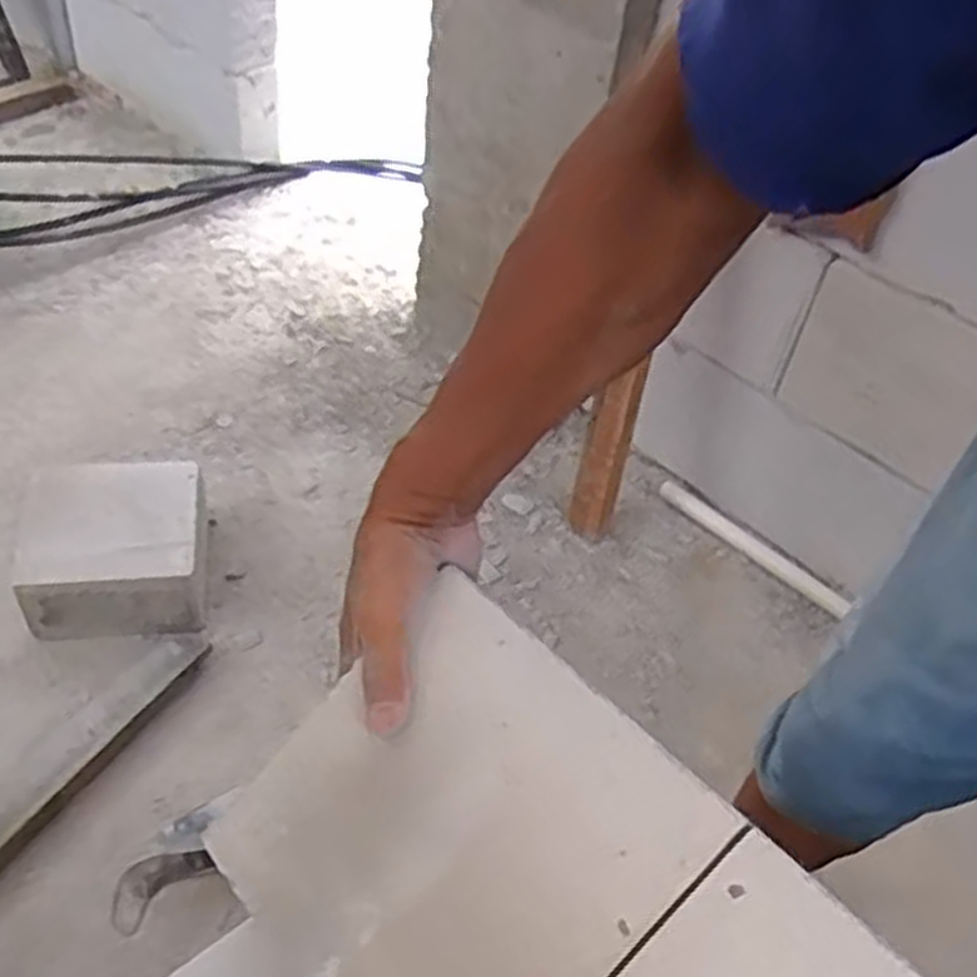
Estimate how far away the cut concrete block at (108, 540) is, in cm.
118.8
